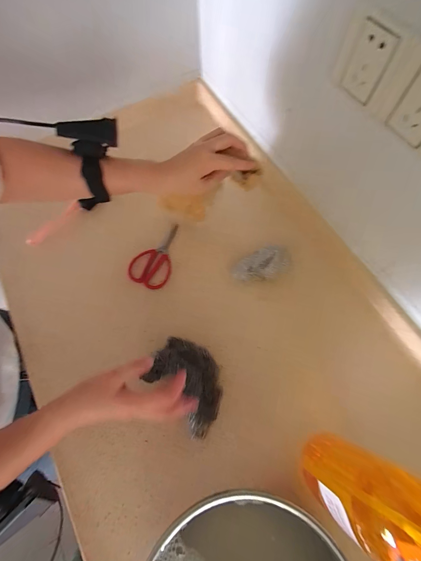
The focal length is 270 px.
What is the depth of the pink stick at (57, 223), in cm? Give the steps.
Endpoints: (27, 245), (80, 205)
Real size: about 13.0 cm
Apparent size = sqrt((80 - 27)^2 + (245 - 205)^2) = 66 px
Depth = focal length * real size / apparent size = 270 * 13.0 / 66 = 53.2 cm
